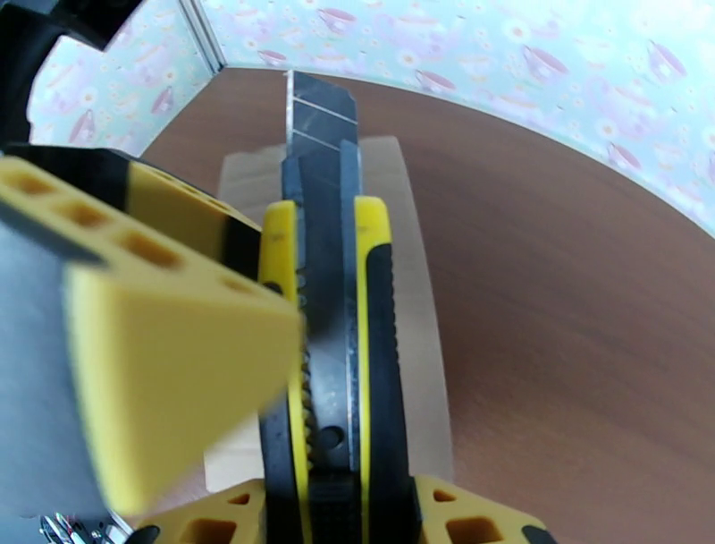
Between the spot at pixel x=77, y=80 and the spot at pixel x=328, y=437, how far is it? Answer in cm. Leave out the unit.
68.3
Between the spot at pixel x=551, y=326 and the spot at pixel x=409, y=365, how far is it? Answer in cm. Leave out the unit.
23.5
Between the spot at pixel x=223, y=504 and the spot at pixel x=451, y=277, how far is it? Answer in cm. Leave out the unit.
34.2
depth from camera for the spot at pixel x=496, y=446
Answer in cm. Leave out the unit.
30.8
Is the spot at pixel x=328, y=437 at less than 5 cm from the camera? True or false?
False.
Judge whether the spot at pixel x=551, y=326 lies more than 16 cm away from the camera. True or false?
True.
